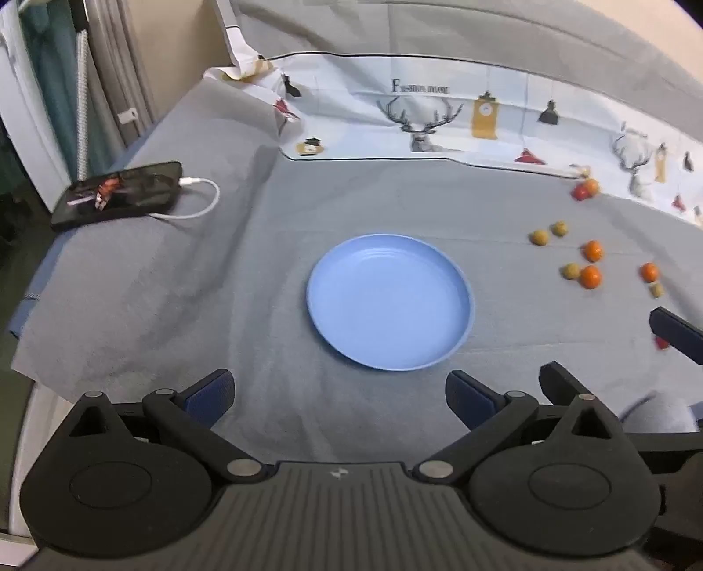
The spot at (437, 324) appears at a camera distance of 37.0 cm.
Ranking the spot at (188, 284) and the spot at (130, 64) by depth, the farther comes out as the spot at (130, 64).
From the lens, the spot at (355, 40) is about 50.6 cm away.
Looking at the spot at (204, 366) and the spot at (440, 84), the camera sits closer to the spot at (204, 366).
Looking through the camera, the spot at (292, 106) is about 59.1 cm away.
